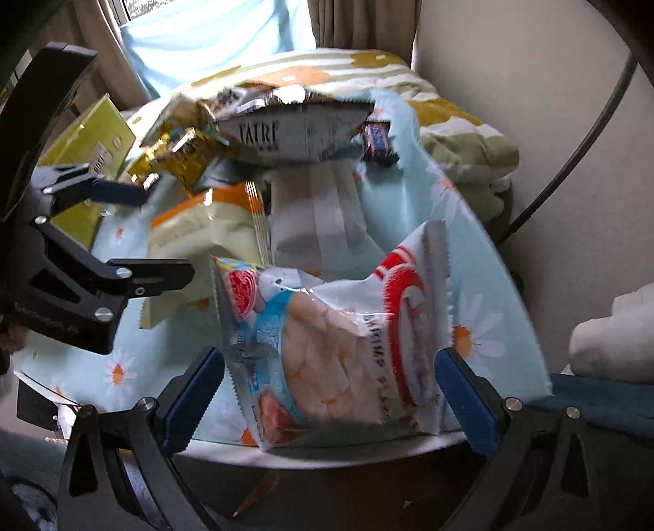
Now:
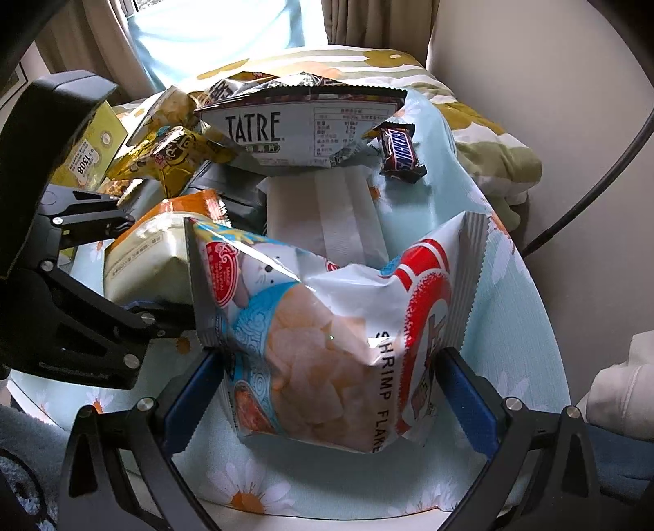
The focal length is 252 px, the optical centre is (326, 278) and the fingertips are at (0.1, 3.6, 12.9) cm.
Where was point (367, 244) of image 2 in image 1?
[349, 224]
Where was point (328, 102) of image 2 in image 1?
[315, 112]
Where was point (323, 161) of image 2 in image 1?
[312, 157]
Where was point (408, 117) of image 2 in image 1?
[385, 115]
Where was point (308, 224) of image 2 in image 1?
[305, 202]
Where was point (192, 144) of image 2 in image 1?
[204, 143]
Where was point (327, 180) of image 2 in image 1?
[317, 172]
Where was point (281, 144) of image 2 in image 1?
[280, 145]
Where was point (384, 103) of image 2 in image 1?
[357, 112]
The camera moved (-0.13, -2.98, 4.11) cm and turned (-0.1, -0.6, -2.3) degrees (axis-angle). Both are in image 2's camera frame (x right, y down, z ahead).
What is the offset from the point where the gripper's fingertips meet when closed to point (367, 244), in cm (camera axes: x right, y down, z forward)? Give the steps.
In image 1: (349, 224)
Lens distortion: too large to triangulate
Estimated depth ≈ 13.2 cm
Right of the camera = (x - centre x) * depth / focal length = (367 - 326) * 13.2 / 252 = 2.1 cm
Down from the camera = (y - centre y) * depth / focal length = (244 - 278) * 13.2 / 252 = -1.8 cm
From the fingertips = (right, down, depth) - fingertips = (2.1, -1.8, 13.2) - (0.1, 3.6, 12.9) = (2.0, -5.4, 0.3) cm
Between the fingers? no
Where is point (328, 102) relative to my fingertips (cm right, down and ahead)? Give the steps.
In image 1: (315, 112)
Lens distortion: too large to triangulate
Estimated depth ≈ 11.0 cm
Right of the camera ≈ 0.1 cm
Down from the camera ≈ -9.4 cm
From the fingertips = (right, down, depth) - fingertips = (0.1, -9.4, 11.0) - (0.1, 3.6, 12.9) = (0.0, -13.0, -1.9) cm
Between the fingers? no
